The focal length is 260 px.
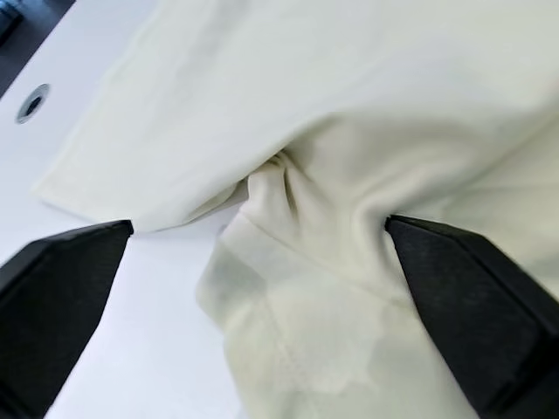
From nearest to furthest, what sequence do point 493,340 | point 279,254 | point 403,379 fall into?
point 493,340, point 403,379, point 279,254

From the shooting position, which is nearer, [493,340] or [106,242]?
[493,340]

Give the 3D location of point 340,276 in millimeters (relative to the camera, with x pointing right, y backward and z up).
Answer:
(22, -95, -20)

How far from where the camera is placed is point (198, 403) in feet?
0.37

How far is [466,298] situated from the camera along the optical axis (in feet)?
0.20

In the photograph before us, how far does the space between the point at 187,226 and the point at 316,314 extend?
0.255ft

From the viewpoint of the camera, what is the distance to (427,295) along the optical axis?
7.6 cm

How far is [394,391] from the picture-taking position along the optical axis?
0.260 feet

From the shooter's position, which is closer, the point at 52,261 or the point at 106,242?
the point at 52,261

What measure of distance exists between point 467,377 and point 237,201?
102 mm

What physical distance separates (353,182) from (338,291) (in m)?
0.04

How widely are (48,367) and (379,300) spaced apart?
3.59 inches

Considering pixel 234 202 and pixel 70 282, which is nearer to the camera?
pixel 70 282

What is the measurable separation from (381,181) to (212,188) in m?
0.07

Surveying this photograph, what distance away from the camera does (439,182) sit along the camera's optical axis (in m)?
0.09

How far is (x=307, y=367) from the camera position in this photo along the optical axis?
89mm

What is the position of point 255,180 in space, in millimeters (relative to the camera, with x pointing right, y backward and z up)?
(-10, -112, 18)

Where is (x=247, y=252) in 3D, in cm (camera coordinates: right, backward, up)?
(-1.3, -11.0, -1.3)

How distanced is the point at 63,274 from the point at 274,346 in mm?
67

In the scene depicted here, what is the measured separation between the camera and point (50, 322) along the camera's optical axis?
61mm

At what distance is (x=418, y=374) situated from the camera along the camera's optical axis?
0.257 ft

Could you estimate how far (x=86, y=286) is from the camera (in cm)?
7.4

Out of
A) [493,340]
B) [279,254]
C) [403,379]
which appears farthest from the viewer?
[279,254]
